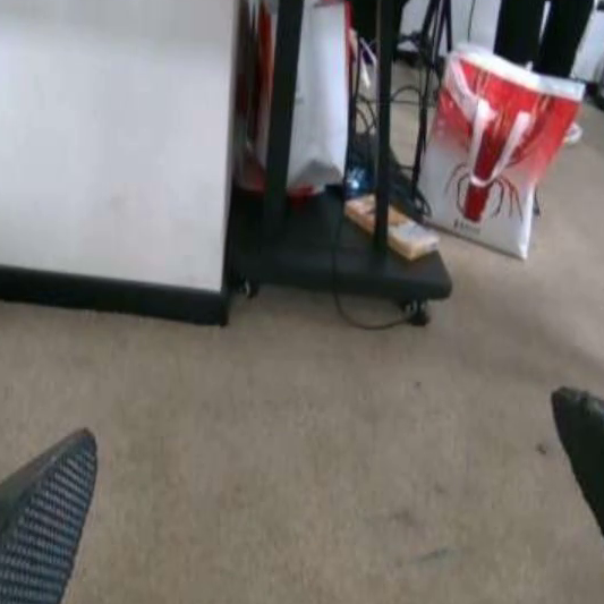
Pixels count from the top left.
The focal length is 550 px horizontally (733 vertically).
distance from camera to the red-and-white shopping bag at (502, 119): 1174 millimeters
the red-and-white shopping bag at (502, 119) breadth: 251 millimeters
